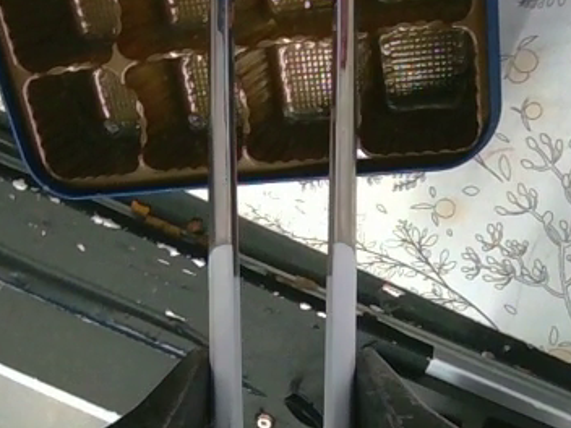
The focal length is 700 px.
Q: How far apart, point to point, are the surface at (292, 224) and the surface at (443, 294)?
A: 3 in
Q: Is the surface at (41, 312) more remote from the camera than the surface at (190, 62)? Answer yes or no.
A: yes
Q: is the surface at (20, 104) closer than 4 in to the camera
Answer yes or no.
A: no
